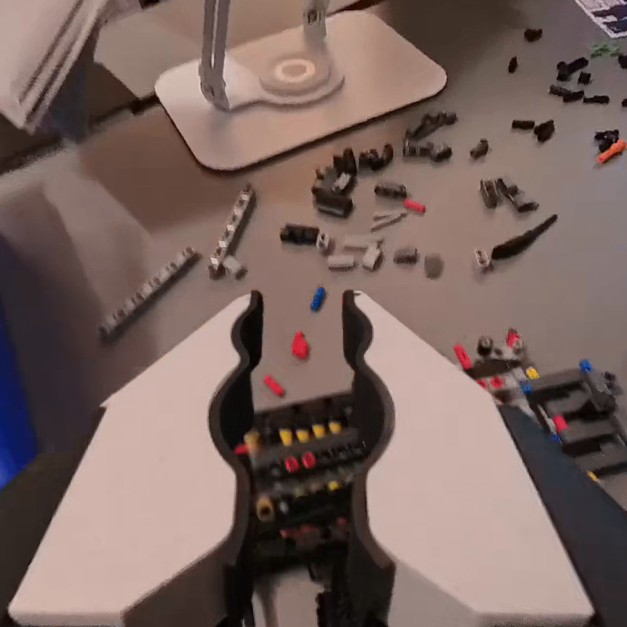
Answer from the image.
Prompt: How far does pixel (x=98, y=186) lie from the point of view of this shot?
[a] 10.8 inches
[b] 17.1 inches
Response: b

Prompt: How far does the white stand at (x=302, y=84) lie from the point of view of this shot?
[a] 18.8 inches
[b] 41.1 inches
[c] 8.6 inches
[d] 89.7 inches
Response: a

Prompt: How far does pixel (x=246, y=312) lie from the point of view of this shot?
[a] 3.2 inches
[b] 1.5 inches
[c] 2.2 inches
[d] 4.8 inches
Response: d

